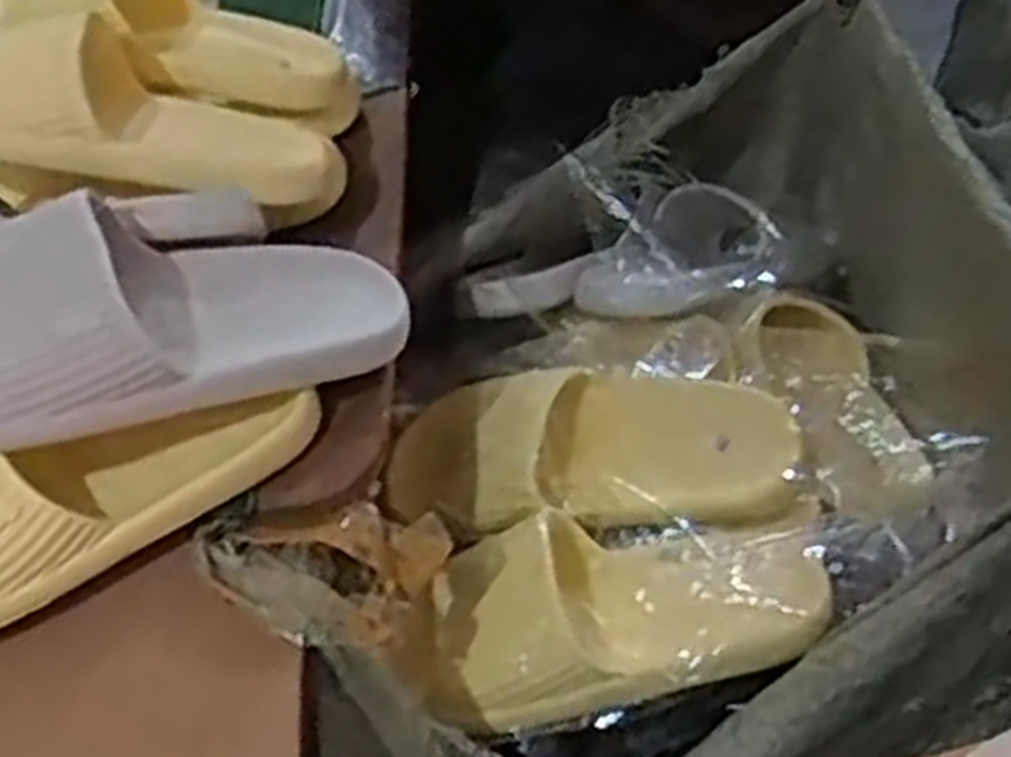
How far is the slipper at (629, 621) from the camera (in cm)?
68.1
